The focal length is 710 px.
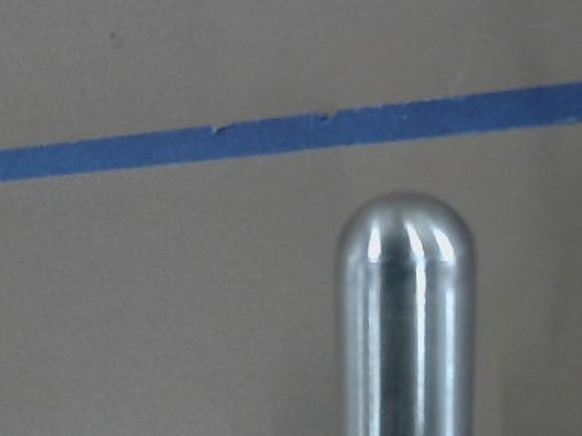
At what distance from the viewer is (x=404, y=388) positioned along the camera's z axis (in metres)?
0.15

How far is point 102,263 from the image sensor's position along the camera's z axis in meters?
0.22

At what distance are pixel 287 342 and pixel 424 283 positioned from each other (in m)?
0.06

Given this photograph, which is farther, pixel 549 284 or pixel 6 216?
pixel 6 216

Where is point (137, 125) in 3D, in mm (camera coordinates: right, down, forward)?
(-44, -27, 210)

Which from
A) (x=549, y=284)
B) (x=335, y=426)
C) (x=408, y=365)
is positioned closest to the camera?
(x=408, y=365)

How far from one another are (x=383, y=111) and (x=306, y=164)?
0.084 ft

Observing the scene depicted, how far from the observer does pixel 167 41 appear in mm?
205

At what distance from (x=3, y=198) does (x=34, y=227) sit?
0.046 ft

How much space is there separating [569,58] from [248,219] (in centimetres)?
9.4

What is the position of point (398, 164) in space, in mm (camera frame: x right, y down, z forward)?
(28, -14, 184)

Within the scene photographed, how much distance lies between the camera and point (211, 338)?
20.7 cm

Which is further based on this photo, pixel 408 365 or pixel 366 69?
pixel 366 69

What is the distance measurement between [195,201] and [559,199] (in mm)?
100

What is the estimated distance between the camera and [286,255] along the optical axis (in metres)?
0.20

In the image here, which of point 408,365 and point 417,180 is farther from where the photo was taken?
point 417,180

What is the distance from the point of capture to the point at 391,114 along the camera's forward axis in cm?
18.4

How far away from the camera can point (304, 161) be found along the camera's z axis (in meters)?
0.19

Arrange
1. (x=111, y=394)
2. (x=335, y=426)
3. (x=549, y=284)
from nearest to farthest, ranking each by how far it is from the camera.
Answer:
1. (x=549, y=284)
2. (x=335, y=426)
3. (x=111, y=394)

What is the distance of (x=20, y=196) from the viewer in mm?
227

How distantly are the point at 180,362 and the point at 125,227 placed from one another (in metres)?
0.04

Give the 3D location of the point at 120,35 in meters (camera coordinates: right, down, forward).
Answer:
(-0.049, -0.053, 0.210)

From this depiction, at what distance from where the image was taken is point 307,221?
0.637 ft
